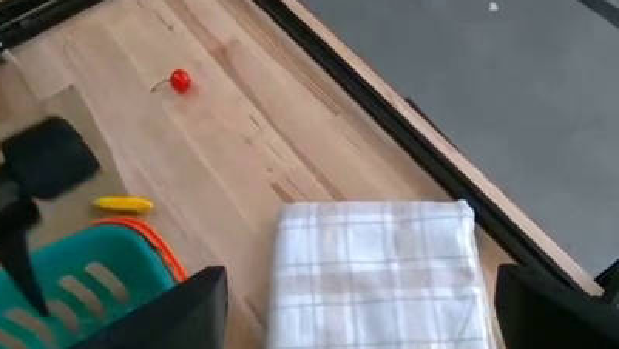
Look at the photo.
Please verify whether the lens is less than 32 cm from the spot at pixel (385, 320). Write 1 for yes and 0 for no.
0
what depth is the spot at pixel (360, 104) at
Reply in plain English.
Looks like 59.4 cm.
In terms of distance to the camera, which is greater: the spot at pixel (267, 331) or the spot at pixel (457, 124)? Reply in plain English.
My answer is the spot at pixel (457, 124).
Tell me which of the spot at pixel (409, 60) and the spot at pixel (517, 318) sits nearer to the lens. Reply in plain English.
Pretty sure it's the spot at pixel (517, 318).
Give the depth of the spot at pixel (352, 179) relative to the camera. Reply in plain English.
The depth is 54.7 cm.
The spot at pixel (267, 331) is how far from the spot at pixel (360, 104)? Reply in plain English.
Roughly 28.3 cm.
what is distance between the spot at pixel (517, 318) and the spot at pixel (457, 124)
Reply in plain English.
Close to 165.6 cm.
